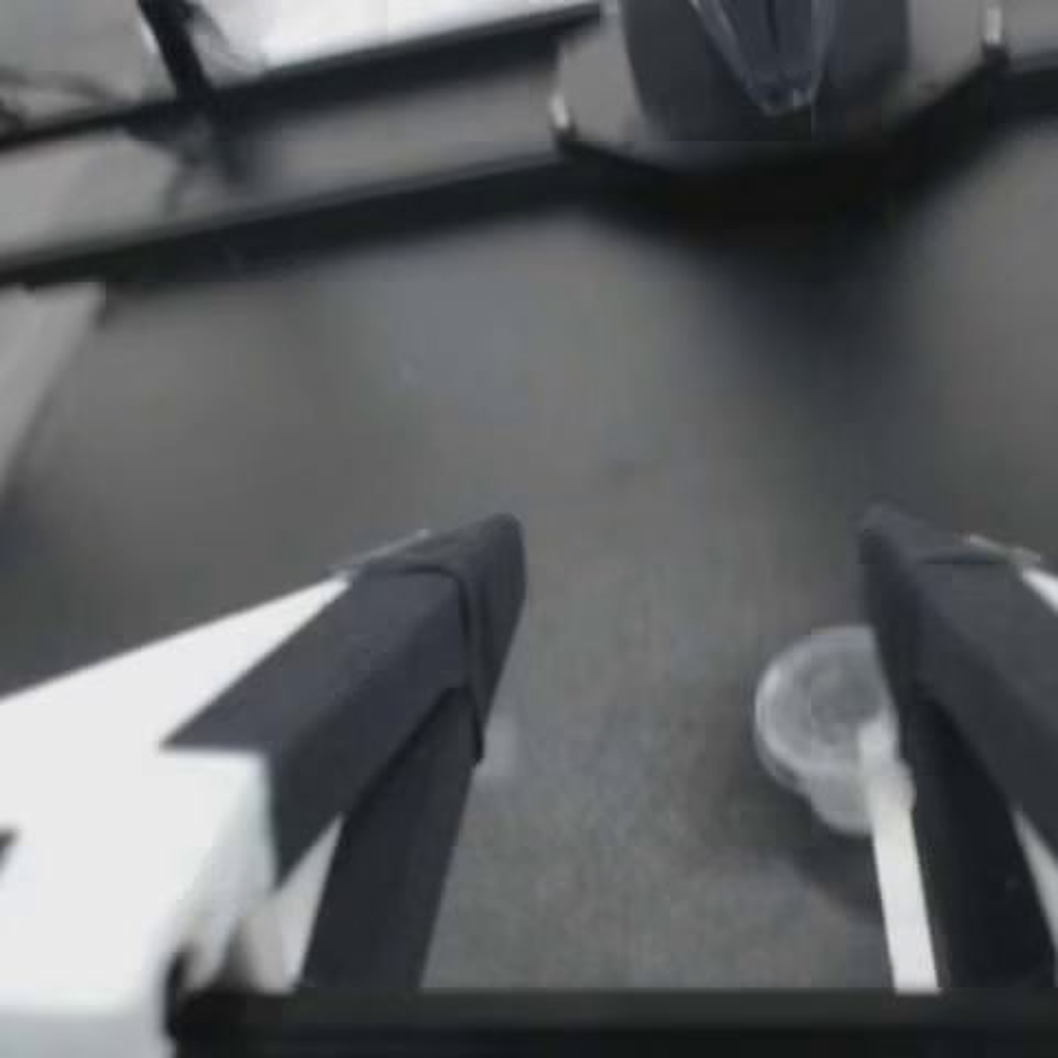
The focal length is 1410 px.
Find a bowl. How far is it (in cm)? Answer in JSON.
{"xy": [823, 708], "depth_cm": 33.0}
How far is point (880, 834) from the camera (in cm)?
33.5
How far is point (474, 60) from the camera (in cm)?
79.1
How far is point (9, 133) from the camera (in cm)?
82.0
